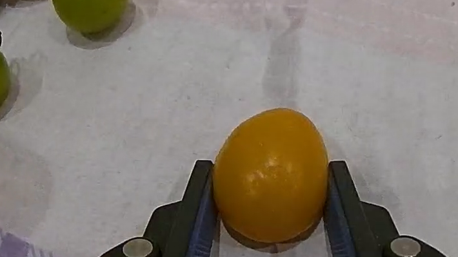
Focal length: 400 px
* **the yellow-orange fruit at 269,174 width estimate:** 0.031 meters
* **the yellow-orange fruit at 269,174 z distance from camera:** 0.099 meters
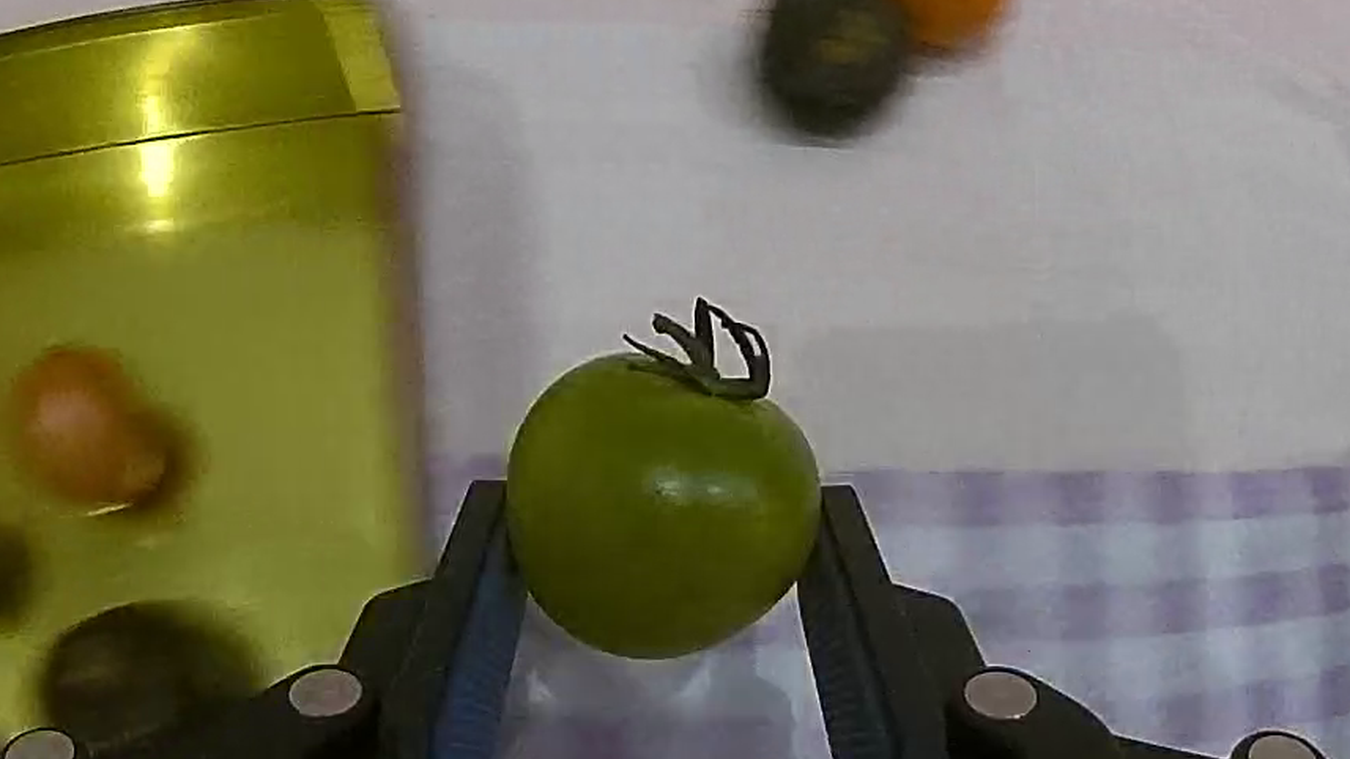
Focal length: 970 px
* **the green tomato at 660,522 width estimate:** 0.036 meters
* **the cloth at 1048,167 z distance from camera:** 0.237 meters
